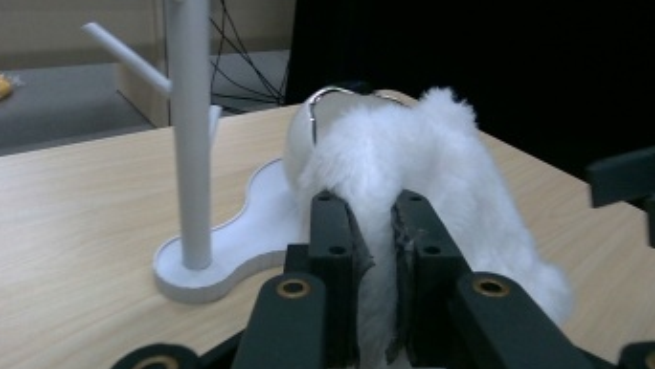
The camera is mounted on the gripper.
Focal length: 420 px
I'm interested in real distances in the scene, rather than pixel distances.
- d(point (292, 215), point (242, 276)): 7 centimeters
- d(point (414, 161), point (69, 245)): 27 centimeters
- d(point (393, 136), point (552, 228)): 35 centimeters
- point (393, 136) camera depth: 14 centimeters
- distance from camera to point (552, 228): 42 centimeters
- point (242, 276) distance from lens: 30 centimeters
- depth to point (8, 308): 25 centimeters
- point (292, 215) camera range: 35 centimeters
